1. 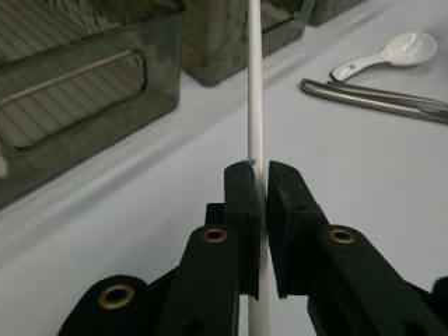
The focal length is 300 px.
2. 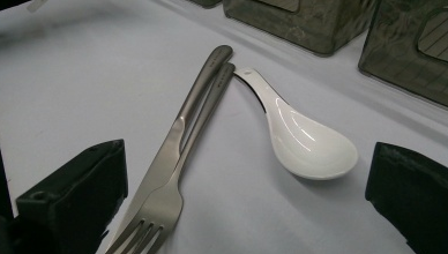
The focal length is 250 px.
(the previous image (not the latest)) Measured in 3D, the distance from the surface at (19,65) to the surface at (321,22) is 316 mm.
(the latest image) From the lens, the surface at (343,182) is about 145 mm away.
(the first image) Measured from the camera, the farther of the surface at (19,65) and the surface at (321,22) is the surface at (321,22).
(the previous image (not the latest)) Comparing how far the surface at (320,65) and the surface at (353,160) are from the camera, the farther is the surface at (320,65).
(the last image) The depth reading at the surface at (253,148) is 170 mm.
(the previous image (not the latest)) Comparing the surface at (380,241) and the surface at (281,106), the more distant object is the surface at (281,106).
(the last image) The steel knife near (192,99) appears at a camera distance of 206 mm.
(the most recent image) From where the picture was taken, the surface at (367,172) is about 147 mm away.
